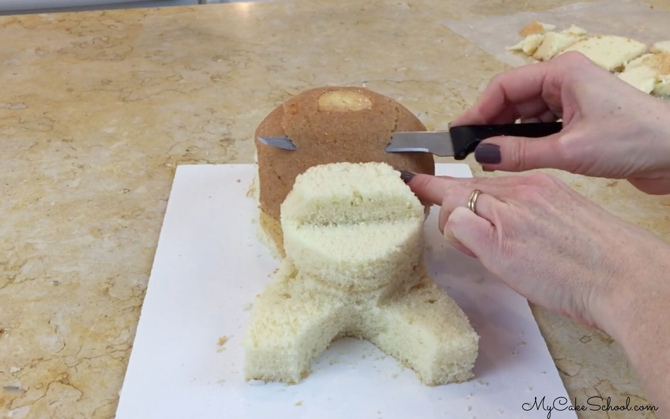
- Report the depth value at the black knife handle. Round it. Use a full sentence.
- The estimated depth of the black knife handle from the camera is 63 cm.
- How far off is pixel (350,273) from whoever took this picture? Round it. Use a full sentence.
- From where the picture was taken, pixel (350,273) is about 56 cm away.
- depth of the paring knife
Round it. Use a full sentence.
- The camera sees the paring knife at a depth of 63 cm.
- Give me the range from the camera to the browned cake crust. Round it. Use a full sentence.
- The distance from the camera to the browned cake crust is 62 cm.
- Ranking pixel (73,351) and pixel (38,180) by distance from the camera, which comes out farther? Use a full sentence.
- Ranking pixel (73,351) and pixel (38,180) by depth, the farther comes out as pixel (38,180).
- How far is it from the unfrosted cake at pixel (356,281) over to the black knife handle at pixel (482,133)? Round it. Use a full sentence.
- The unfrosted cake at pixel (356,281) and the black knife handle at pixel (482,133) sit about 14 cm from each other.
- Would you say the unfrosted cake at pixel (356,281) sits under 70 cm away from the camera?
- Yes
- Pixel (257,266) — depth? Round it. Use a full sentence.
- The depth of pixel (257,266) is 65 cm.
